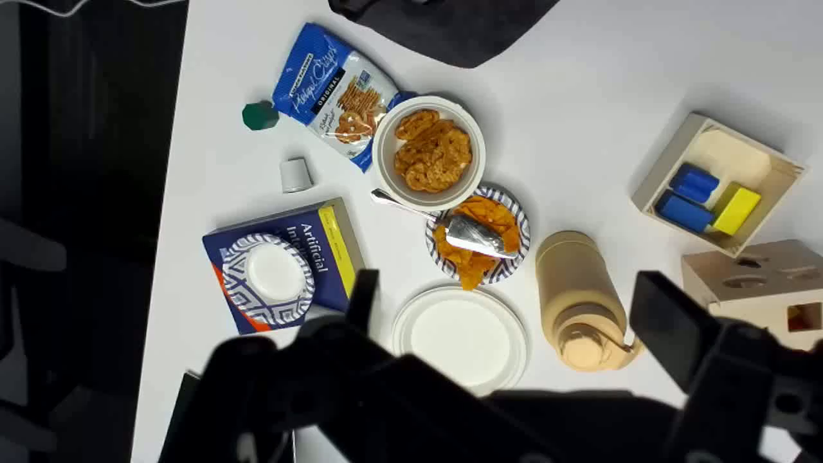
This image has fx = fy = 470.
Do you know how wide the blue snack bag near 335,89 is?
about 15.5 cm
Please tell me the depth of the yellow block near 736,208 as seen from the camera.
about 60.6 cm
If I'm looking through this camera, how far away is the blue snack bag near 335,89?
about 66.1 cm
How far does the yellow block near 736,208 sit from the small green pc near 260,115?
about 65.4 cm
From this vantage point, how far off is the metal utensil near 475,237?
about 68.5 cm
